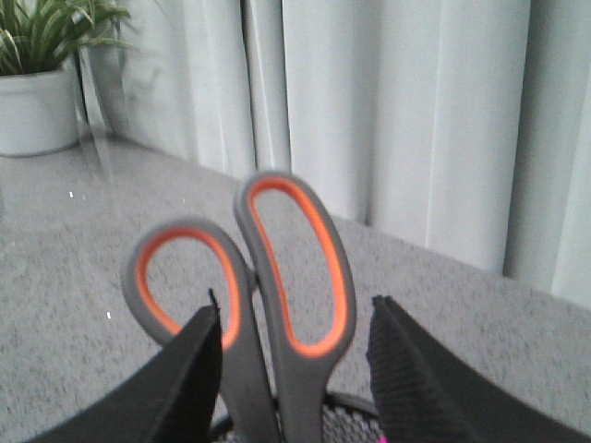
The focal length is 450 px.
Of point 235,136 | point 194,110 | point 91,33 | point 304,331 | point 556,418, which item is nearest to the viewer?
point 556,418

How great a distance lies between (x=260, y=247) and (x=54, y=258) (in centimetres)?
37.0

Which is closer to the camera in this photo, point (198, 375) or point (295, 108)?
point (198, 375)

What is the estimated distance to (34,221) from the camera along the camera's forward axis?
541mm

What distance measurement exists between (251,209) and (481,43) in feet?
0.929

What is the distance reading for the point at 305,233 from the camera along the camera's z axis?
0.498 metres

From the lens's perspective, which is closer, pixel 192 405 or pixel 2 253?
pixel 192 405

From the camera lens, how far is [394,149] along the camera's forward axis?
0.490 meters

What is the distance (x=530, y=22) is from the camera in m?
0.361

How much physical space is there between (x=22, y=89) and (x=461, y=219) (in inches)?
27.89

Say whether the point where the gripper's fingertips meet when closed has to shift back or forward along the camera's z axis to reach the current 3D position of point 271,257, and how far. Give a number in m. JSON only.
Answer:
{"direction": "forward", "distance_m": 0.050}

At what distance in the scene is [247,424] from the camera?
0.142 m

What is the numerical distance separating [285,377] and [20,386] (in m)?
0.233

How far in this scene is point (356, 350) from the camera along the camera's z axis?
1.064ft

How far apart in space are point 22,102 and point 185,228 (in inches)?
29.19

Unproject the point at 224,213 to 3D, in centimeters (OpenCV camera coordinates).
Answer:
(-9.1, 0.2, 55.1)

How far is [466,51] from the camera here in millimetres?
367

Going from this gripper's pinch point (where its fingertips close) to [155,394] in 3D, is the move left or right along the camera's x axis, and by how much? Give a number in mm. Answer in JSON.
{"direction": "left", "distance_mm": 24}

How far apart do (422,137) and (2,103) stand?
0.679 meters

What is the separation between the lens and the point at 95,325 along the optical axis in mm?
352

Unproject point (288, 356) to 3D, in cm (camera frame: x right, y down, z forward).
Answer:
(-0.4, 4.9, 15.3)

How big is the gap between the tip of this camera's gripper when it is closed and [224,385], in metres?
0.037

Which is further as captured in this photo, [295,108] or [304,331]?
[295,108]

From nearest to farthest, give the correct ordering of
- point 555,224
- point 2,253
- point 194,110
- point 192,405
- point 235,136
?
point 192,405
point 555,224
point 2,253
point 235,136
point 194,110

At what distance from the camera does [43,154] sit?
0.804 meters

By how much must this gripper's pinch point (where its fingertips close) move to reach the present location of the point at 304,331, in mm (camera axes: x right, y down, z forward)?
(3, 59, 227)

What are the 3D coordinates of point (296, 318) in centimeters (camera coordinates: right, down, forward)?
(-0.2, 8.5, 35.9)
